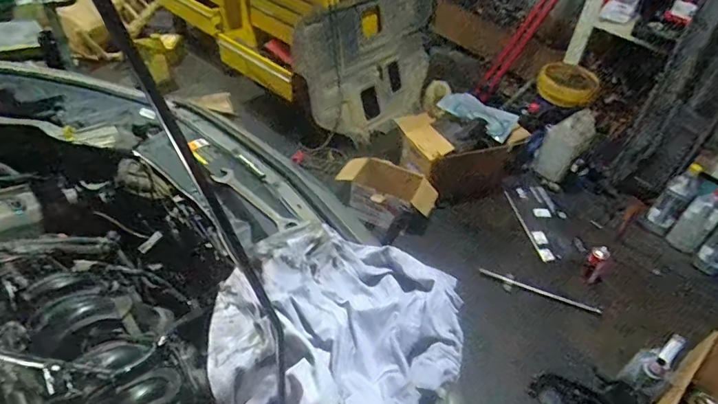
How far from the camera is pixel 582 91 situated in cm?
248.5

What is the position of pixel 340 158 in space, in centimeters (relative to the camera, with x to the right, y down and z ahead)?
(-10.5, -24.1, 260.6)

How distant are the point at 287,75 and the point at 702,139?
1.860 metres

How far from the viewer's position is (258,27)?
2.595 m

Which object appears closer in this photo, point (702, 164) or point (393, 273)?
point (393, 273)

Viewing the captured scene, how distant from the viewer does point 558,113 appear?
2456mm

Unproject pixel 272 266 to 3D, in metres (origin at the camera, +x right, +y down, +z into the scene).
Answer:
(-0.123, 0.092, 0.668)

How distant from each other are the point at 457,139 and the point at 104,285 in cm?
165.5

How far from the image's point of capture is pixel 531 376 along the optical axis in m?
1.556

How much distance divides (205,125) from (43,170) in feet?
1.364

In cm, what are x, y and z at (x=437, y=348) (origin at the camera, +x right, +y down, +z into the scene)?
(11.0, 20.6, 66.4)

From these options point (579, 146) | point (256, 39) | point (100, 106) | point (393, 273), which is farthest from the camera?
point (256, 39)

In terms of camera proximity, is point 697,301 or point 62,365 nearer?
point 62,365

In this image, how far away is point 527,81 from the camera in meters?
2.540

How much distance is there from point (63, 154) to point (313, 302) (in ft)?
2.851

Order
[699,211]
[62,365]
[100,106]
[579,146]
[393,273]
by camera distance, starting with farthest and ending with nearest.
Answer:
[579,146] > [699,211] > [100,106] > [393,273] > [62,365]

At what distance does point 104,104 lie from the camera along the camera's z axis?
1.113 metres

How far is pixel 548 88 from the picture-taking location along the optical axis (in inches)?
97.49

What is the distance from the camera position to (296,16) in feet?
7.652

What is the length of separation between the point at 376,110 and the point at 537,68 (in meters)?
0.923

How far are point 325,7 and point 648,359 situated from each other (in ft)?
6.287

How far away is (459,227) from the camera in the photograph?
229.1cm

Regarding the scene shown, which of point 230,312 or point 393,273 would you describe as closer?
point 230,312
